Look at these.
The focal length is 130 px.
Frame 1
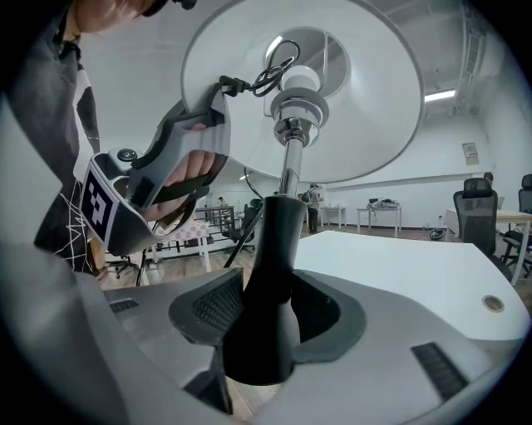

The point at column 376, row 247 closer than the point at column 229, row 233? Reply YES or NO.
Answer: YES
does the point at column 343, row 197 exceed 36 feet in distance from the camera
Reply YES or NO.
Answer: NO
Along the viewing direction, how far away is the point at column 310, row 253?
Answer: approx. 1.8 feet
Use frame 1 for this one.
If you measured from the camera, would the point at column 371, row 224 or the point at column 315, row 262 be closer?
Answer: the point at column 315, row 262
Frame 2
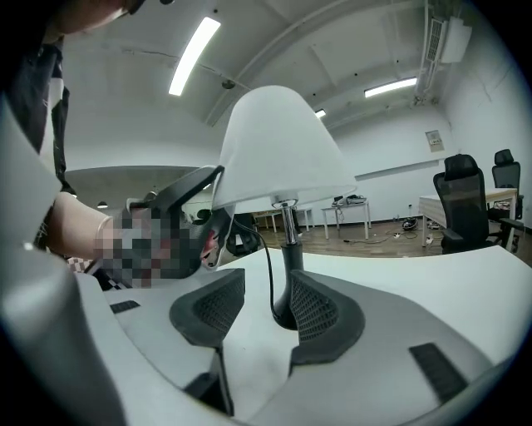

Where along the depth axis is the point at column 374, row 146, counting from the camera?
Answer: approx. 9.0 feet
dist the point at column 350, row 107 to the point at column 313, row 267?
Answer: approx. 13.8 feet
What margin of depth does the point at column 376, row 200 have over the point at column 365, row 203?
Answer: approx. 2.6 feet
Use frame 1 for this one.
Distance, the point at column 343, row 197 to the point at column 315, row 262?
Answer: approx. 15.9 feet
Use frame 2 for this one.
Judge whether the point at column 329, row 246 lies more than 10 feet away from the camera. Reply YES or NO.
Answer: NO
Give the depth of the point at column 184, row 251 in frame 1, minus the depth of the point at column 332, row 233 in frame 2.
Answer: -2.9 feet
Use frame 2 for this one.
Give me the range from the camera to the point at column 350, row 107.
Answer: approx. 8.2 feet
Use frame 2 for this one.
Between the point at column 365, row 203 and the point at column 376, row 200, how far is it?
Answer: approx. 4.7 feet
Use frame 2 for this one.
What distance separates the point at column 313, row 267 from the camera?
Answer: approx. 1.2 feet
